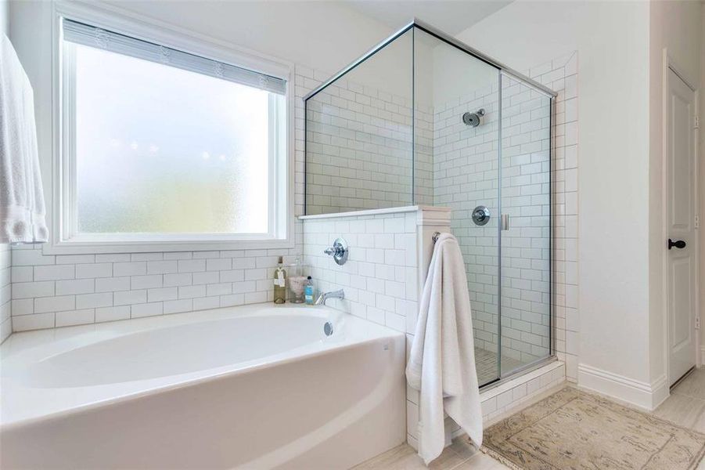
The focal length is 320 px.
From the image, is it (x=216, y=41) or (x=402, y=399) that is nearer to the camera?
(x=402, y=399)

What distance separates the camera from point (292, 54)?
2.34 m

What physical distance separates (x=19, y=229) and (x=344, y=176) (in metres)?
1.76

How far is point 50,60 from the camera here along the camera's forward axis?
1623mm

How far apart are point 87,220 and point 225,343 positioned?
1.01 m

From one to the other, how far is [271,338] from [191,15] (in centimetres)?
201

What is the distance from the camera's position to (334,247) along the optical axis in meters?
2.02

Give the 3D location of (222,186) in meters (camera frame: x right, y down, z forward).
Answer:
(-0.88, -0.32, 2.19)

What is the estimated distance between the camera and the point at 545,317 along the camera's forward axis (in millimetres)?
2275

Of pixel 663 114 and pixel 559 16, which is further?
pixel 559 16

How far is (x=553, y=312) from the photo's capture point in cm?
228

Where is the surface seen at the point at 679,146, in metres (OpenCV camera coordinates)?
(2.14, -0.58, 2.13)

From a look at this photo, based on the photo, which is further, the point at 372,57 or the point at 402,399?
the point at 372,57

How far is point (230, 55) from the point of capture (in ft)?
6.86

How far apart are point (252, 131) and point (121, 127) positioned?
76cm

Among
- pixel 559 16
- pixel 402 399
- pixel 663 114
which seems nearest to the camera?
pixel 402 399

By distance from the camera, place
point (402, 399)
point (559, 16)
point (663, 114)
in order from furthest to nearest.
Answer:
point (559, 16), point (663, 114), point (402, 399)

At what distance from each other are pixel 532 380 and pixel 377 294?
1.13m

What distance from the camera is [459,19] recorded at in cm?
281

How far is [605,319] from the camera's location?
200 centimetres

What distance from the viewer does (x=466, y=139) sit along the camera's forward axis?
231 cm

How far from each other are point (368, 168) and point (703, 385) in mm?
2608

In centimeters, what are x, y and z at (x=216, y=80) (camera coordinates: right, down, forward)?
(-91, -103, 217)
